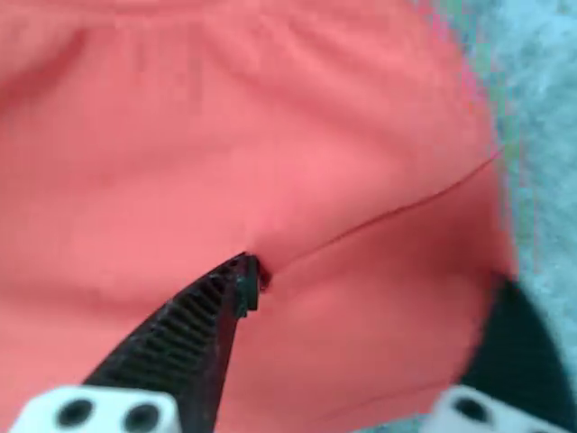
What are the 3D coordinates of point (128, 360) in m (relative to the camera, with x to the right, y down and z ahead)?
(-0.032, 0.031, 0.086)

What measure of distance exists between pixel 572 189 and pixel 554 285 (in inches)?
1.35

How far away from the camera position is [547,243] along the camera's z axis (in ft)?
0.39

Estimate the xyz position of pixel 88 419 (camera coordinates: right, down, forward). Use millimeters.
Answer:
(-34, 37, 72)

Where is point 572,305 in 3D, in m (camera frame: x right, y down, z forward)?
(0.091, 0.030, 0.129)

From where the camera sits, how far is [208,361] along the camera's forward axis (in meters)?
0.09

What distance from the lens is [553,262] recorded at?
4.84 inches

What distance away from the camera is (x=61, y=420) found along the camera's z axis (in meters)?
0.07

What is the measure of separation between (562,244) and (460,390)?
0.07 metres

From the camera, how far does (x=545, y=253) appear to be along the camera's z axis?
0.401 ft

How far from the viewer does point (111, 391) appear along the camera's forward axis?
7.7cm

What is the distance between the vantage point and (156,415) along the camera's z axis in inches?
2.90

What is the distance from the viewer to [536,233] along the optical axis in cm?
12.0

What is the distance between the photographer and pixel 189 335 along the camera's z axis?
0.311 feet
